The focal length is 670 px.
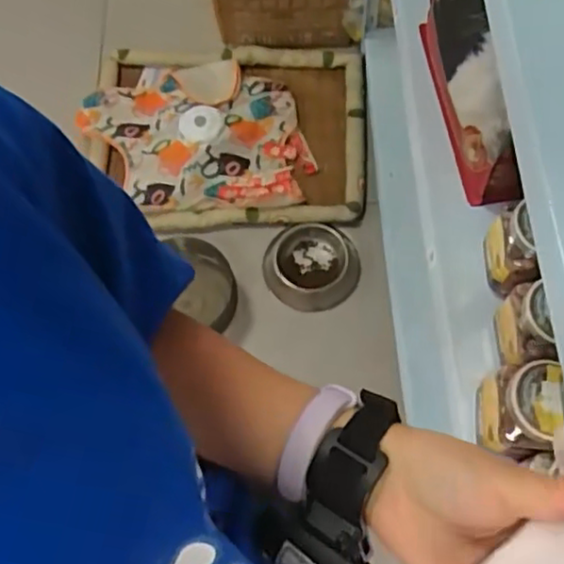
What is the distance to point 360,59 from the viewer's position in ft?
4.863

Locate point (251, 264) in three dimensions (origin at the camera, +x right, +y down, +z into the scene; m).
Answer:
(-0.059, -0.040, 1.447)

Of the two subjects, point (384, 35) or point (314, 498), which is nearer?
point (314, 498)

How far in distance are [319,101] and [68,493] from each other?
1351 mm

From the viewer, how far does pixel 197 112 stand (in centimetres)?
143.7

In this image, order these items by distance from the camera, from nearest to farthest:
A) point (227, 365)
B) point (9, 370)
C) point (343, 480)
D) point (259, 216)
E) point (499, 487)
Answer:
1. point (9, 370)
2. point (499, 487)
3. point (343, 480)
4. point (227, 365)
5. point (259, 216)

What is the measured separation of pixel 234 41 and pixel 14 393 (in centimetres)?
139.3

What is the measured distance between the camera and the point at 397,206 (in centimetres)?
142.6

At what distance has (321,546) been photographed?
1.112 feet

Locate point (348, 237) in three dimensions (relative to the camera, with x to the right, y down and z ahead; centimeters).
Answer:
(15.3, -10.3, 148.7)

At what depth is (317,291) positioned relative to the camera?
132.9 centimetres

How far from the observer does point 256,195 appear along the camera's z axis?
141.5 centimetres

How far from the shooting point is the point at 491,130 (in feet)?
2.559

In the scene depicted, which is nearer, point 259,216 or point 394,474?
point 394,474

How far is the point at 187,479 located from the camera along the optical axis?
232 millimetres

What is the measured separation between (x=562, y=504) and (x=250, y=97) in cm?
128.8

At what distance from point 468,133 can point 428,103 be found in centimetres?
54.4

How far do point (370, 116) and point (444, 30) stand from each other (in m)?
0.570

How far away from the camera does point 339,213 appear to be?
1.388 m

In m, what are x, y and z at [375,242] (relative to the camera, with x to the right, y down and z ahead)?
(0.217, -0.091, 1.499)

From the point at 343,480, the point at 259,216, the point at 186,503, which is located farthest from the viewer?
the point at 259,216

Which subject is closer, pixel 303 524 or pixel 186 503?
pixel 186 503
